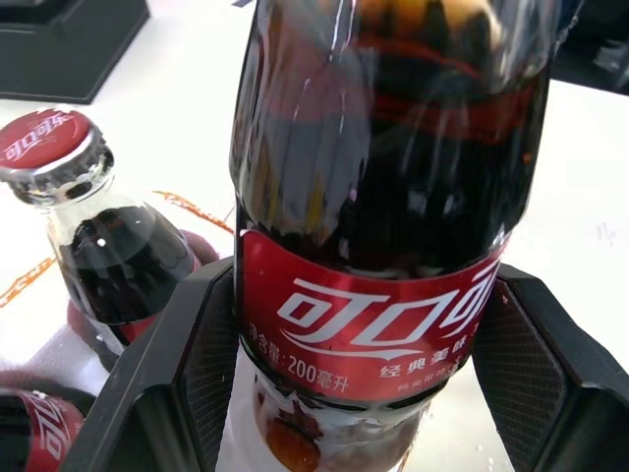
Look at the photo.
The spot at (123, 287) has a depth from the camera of 5.4 inches.
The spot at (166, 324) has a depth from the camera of 2.6 inches.
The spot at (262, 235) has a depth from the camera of 2.5 inches.
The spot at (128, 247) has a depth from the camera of 5.2 inches.
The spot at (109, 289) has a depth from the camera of 5.3 inches.
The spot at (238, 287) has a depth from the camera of 2.9 inches.
